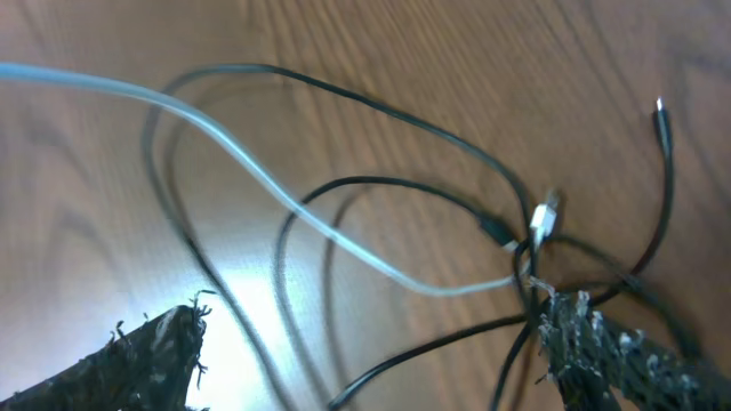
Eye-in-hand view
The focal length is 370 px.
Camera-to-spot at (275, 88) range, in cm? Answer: 29.5
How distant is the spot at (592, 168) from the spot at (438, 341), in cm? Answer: 15.3
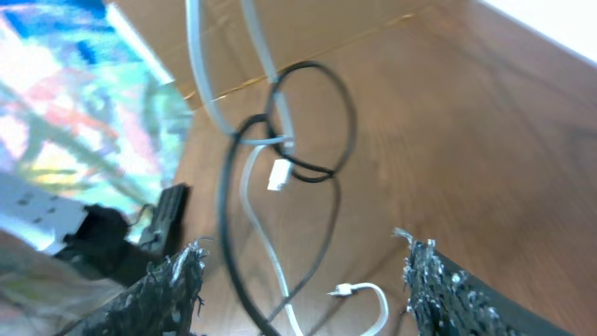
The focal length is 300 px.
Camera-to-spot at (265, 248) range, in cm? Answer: 46.9
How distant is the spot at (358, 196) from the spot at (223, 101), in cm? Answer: 57.8
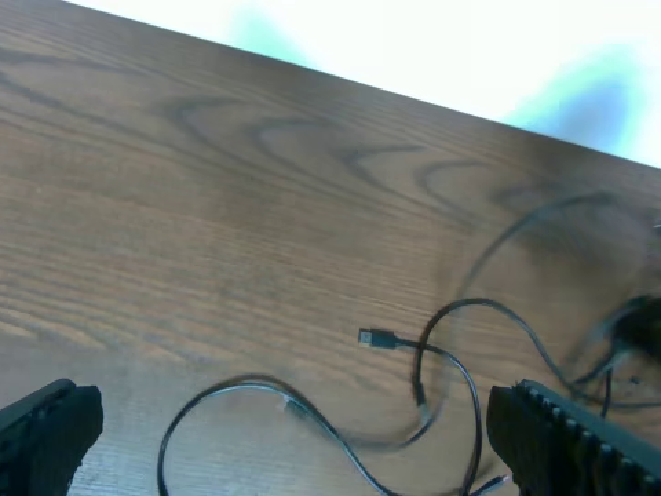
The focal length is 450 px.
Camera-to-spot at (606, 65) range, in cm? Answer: 48.6
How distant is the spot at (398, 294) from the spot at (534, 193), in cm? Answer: 23.7
